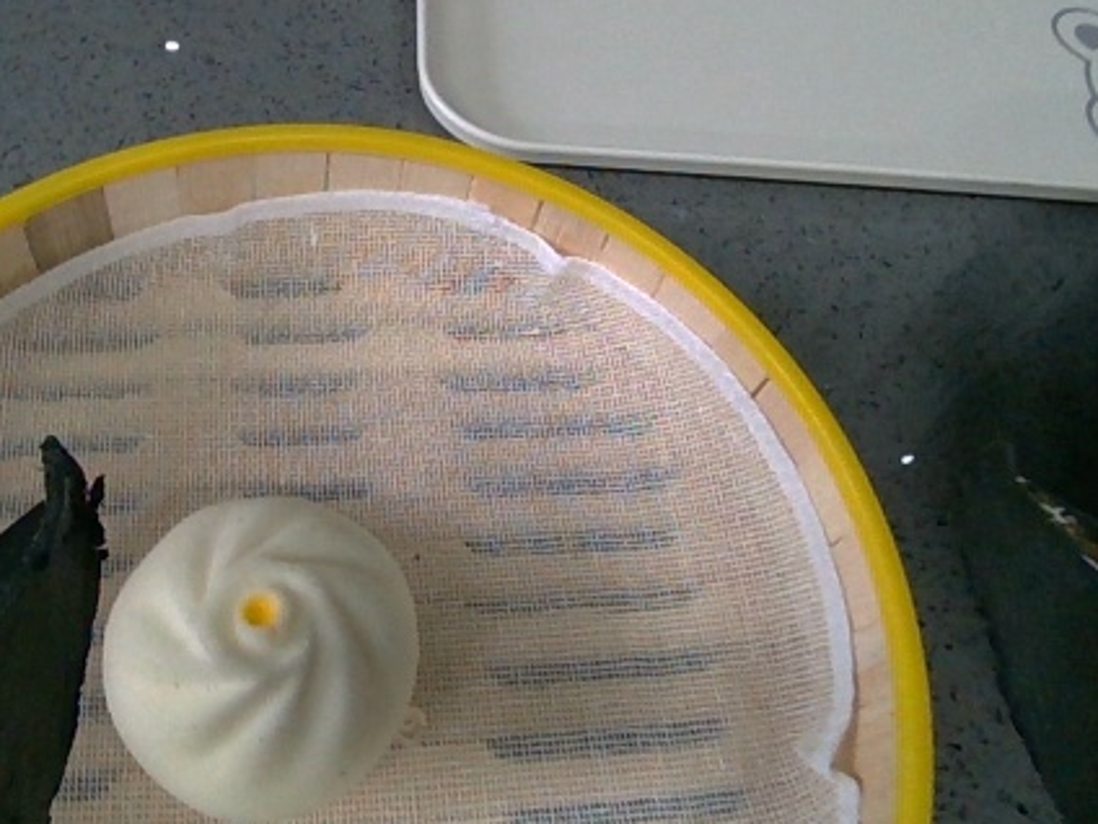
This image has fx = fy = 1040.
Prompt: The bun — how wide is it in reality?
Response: About 56 millimetres across.

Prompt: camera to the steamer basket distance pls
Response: 243 millimetres or so.

